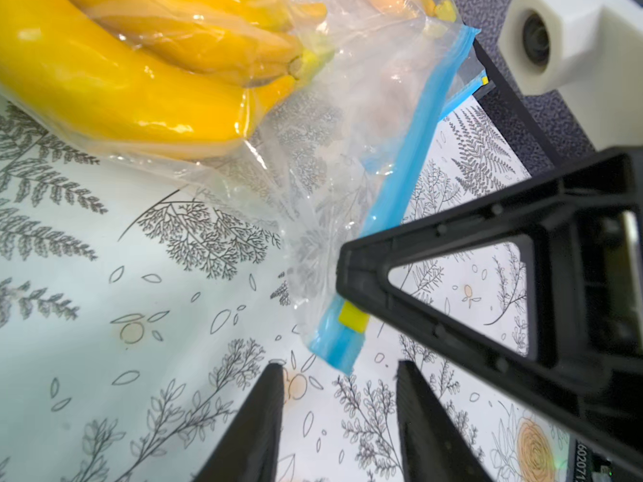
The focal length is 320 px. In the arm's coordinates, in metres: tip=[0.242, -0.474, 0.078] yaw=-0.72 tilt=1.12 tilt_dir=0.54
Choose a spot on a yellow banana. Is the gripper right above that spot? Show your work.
Yellow banana: at (98, 88)
Spot straight below the gripper: (335, 376)
Gap right in the picture ≈ -0.082 m
Gap up in the picture ≈ 0.073 m
Picture right, in the arm's axes = (cos(yaw), sin(yaw)) = (cos(-0.72), sin(-0.72)) = (0.752, -0.659)
Picture up, in the arm's axes = (-sin(yaw), cos(yaw)) = (0.659, 0.752)
Move = gap right * picture right + gap up * picture up = -0.082 * (0.752, -0.659) + 0.073 * (0.659, 0.752) = (-0.014, 0.109) m
New position = tip + move = (0.242, -0.474) + (-0.014, 0.109) = (0.228, -0.365) m
Length of the move = sqrt((-0.014)^2 + 0.109^2) = 0.110 m
Lined up (within 0.02 m)? 0.110 >= 0.02, so no
